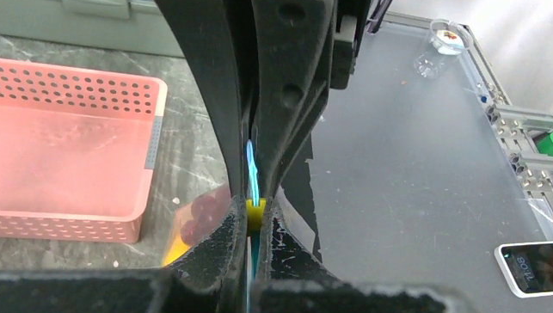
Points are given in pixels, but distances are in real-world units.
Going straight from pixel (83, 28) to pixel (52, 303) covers 64.6 cm.
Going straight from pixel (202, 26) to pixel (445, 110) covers 71.0 cm.
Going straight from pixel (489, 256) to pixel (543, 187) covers 21.7 cm.
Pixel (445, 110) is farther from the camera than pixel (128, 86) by 22.6 cm.
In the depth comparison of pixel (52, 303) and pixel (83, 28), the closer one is pixel (52, 303).
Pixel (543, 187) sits 65.9 cm from the camera.
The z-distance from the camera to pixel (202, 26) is 11.1 cm.
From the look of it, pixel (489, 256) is 54.8 cm from the camera.
